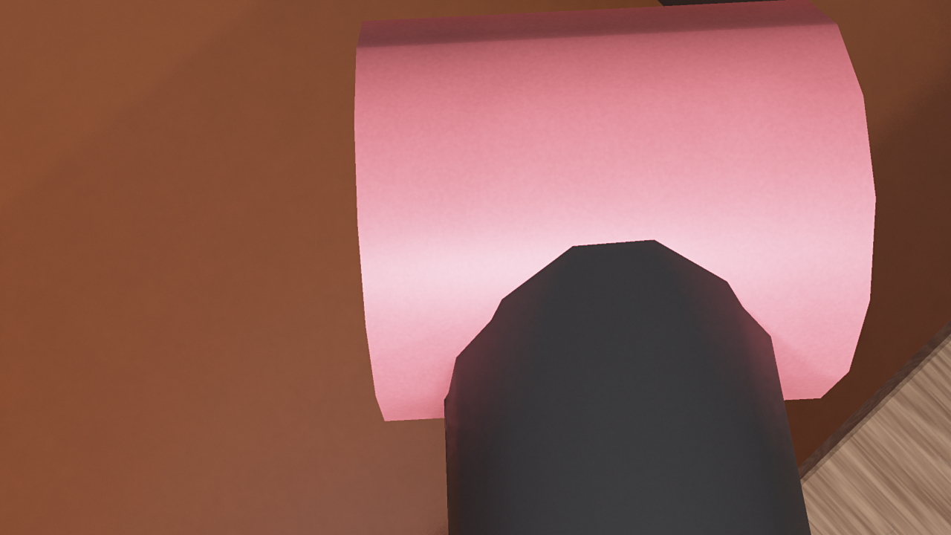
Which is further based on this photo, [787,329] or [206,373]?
[206,373]

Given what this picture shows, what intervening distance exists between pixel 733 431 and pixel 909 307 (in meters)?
1.396

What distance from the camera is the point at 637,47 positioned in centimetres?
17.8

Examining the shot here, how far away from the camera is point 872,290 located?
4.734 feet

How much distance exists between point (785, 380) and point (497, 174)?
6.5 centimetres

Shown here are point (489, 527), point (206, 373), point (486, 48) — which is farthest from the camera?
point (206, 373)

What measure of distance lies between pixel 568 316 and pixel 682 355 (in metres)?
0.018

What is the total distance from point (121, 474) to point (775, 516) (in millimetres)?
1367

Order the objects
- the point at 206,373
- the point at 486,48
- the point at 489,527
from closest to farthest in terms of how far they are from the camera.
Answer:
the point at 489,527 → the point at 486,48 → the point at 206,373

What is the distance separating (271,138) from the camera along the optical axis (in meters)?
1.483

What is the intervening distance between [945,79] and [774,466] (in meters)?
1.504

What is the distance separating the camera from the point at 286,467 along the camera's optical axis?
1.400 meters

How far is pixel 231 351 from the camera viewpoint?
4.686 ft

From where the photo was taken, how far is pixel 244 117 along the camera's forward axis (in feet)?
4.883

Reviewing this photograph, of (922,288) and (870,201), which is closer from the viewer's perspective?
(870,201)

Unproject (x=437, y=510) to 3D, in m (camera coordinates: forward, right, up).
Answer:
(1.390, -0.049, -0.319)

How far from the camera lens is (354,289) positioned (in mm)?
1444

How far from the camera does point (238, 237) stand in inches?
57.36

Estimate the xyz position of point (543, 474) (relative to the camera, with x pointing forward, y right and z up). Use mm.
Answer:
(154, 10, -30)

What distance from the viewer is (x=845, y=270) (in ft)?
0.561

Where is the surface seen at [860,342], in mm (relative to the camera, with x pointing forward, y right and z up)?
(1430, 521, -102)
